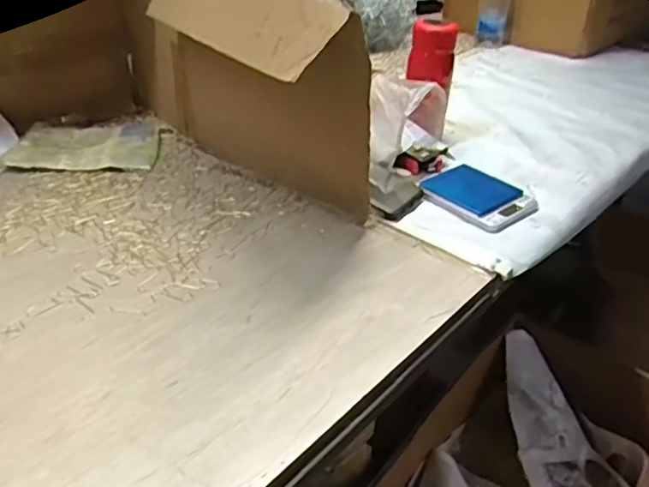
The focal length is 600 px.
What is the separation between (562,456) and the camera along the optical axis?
3.244ft

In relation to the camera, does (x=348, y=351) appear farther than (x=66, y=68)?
No

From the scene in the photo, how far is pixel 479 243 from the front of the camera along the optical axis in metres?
0.724

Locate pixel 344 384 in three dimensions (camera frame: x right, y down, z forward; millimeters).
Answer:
(18, 123, 524)

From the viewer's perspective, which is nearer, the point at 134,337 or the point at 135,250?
the point at 134,337

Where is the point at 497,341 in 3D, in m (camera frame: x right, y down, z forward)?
(0.308, 0.175, 1.076)

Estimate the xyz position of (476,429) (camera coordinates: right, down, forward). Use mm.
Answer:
(258, 316, 1022)

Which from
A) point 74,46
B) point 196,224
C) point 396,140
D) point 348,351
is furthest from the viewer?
point 74,46

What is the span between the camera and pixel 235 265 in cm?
65.7

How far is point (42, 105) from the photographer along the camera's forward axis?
37.33 inches

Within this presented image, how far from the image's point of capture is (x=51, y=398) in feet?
1.636

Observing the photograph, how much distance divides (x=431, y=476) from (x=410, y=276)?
0.441 metres

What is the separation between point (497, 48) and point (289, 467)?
1.403 metres

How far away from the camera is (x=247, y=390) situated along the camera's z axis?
0.510 metres

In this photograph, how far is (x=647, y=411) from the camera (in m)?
1.015

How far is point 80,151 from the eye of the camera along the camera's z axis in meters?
0.868

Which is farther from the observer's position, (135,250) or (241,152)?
(241,152)

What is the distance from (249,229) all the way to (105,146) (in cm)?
30.3

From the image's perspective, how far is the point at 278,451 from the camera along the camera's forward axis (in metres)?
0.458

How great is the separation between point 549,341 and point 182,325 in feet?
2.490

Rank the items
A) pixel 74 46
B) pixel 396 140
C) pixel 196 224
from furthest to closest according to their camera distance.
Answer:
pixel 74 46 > pixel 396 140 > pixel 196 224

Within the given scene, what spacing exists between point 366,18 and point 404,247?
836 millimetres

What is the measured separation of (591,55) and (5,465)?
1308 mm
